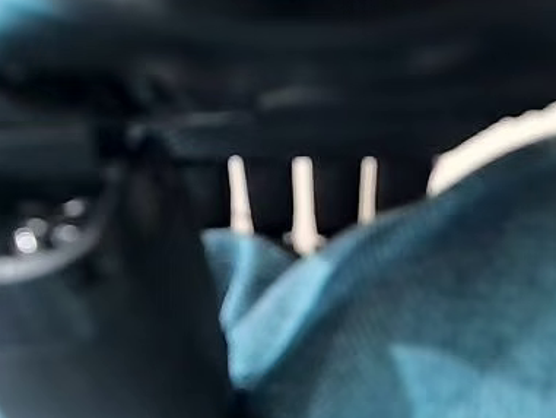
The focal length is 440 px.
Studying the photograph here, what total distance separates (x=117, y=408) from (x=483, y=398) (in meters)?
0.07

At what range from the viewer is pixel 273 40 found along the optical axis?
56mm

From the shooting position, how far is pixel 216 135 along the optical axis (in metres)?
0.07

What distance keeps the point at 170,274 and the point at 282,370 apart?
4.0 cm

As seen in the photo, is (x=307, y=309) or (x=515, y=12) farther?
(x=307, y=309)

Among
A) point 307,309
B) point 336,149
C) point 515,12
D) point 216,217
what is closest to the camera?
point 515,12

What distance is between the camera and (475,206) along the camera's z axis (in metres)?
0.09

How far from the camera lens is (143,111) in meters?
0.07

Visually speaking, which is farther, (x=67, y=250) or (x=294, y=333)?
(x=294, y=333)

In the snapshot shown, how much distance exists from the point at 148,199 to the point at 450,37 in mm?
44

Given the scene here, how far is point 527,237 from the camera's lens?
8.8 centimetres

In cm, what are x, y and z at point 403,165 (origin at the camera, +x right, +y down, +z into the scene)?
(2.9, -1.0, 10.0)

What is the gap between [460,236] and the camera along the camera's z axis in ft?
0.30

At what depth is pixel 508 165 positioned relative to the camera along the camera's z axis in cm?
9.4

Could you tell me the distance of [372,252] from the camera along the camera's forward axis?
0.316ft

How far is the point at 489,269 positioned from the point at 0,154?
87mm

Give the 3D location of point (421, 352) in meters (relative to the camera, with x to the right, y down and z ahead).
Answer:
(0.031, 0.031, 0.089)
